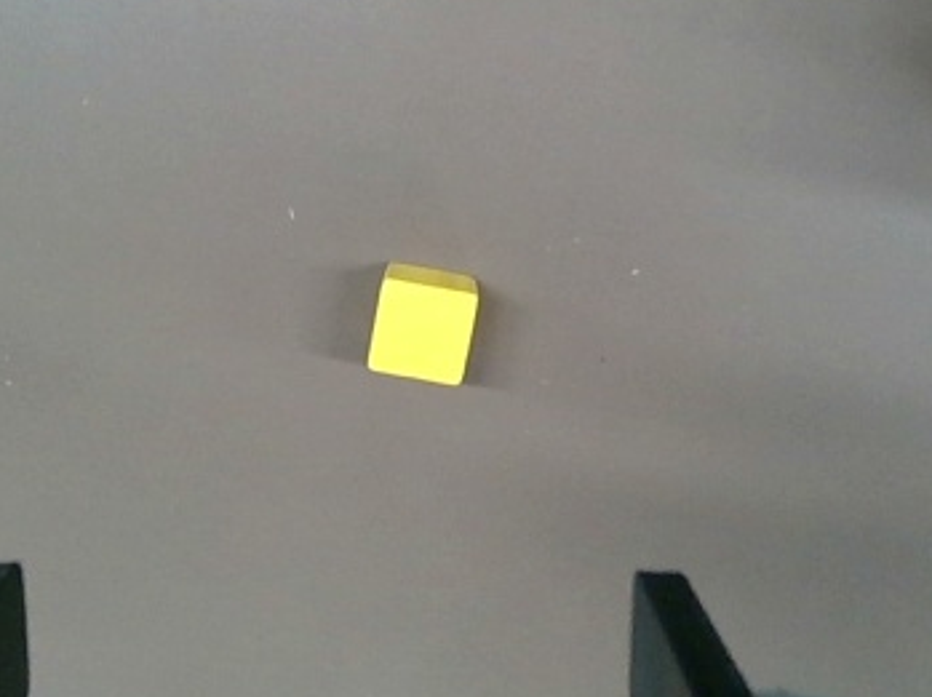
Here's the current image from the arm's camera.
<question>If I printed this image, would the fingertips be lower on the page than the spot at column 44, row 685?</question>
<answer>No.</answer>
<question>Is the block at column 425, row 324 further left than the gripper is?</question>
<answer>no</answer>
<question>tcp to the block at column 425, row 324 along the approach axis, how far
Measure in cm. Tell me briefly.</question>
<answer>Something like 36.5 cm.</answer>
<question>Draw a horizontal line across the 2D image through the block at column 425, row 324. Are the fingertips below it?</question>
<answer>Yes.</answer>
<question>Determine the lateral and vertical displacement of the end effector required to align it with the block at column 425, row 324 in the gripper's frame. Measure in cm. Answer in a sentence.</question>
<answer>Move the gripper 2.4 cm right and 3.6 cm down.</answer>
